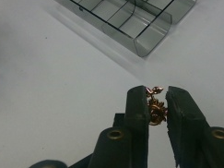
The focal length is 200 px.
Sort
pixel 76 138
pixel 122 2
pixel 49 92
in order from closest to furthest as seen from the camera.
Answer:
1. pixel 76 138
2. pixel 49 92
3. pixel 122 2

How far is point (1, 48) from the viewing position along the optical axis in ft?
1.078

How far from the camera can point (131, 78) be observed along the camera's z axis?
0.238m

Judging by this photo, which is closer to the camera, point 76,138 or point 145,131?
point 145,131

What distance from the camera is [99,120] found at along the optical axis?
22.8 centimetres

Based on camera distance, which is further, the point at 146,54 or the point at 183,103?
the point at 146,54

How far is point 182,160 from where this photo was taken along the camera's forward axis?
7.3cm

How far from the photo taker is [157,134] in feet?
0.657

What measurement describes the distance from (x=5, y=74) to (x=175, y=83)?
0.767 feet

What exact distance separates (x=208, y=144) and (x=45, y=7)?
342 millimetres

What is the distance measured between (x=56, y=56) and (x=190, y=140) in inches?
9.77

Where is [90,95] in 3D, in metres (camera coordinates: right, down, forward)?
(-0.024, 0.014, 0.245)

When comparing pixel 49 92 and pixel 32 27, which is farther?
pixel 32 27

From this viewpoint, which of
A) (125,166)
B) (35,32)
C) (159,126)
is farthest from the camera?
(35,32)

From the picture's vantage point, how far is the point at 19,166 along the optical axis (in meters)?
0.233

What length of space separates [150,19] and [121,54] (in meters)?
0.065

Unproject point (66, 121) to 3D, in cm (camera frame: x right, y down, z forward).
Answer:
(-5.1, 4.4, 23.9)

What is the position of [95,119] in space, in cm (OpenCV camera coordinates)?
(-1.8, 4.0, 22.9)

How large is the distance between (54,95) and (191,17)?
0.200 m

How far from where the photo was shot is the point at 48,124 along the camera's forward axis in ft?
0.804

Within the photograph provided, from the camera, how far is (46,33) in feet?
1.033

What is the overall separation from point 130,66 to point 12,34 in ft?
0.671

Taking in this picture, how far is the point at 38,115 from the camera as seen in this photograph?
0.255 meters
